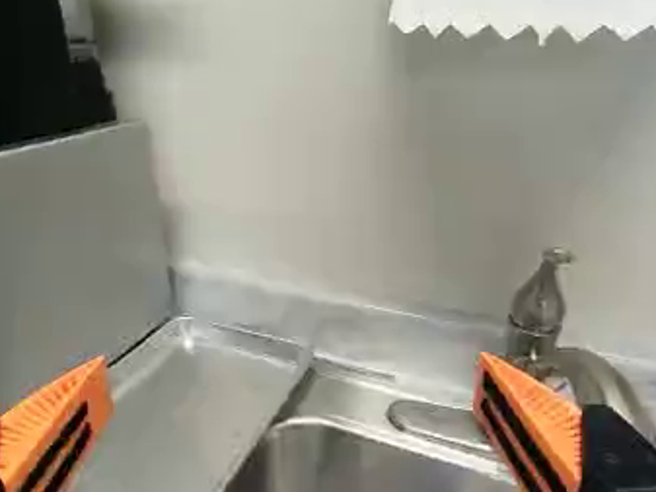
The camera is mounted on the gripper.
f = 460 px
I'd like the distance from the camera to the spot at column 573, row 28.
Answer:
about 30.2 centimetres
How far into the scene is the spot at column 534, row 216, counting from the camera?
Answer:
about 54.3 centimetres
Tell me the distance between the camera and the spot at column 444, row 121.
Answer:
about 53.7 centimetres
What's the camera's distance to the spot at column 277, row 57?
Answer:
about 56.9 centimetres
